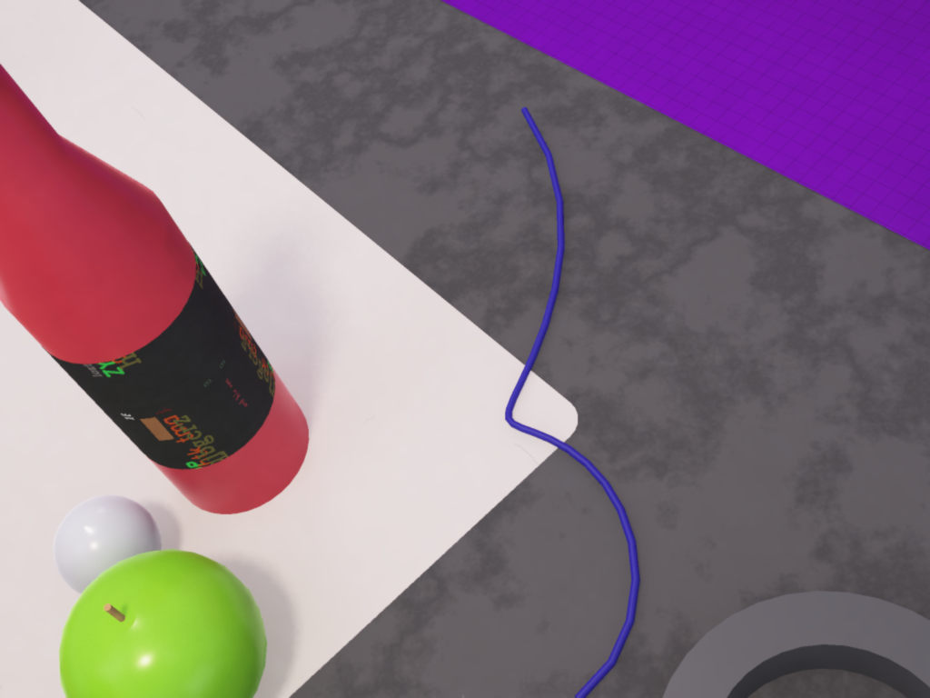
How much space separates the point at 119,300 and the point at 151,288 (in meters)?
0.011

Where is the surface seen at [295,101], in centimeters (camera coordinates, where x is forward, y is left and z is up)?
(60.2, 8.8, 12.8)

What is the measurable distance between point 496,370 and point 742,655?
0.527 feet

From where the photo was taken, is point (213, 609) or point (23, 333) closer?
point (213, 609)

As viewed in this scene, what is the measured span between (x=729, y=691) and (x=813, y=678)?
38 mm

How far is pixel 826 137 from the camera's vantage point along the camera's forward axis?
64.22 inches

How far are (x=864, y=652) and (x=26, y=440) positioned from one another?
359 mm

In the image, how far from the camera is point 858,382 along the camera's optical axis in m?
0.442

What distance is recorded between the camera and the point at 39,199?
338mm

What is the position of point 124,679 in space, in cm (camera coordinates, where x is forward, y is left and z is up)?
(37.5, 11.0, -10.7)

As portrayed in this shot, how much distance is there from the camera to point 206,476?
44.5 cm

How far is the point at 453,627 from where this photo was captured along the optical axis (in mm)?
425

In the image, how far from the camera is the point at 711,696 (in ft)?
1.204

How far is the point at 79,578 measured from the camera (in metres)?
0.436

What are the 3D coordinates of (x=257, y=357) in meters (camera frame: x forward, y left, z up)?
(0.438, 0.078, -0.003)

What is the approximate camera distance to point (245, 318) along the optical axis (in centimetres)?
52.8

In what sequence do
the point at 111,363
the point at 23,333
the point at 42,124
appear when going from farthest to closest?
the point at 23,333
the point at 111,363
the point at 42,124

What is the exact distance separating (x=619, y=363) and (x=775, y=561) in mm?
102

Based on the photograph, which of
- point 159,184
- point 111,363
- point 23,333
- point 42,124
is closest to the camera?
point 42,124

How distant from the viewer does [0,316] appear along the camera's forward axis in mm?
564

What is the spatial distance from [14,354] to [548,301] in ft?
0.837

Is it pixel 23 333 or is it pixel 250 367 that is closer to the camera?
pixel 250 367
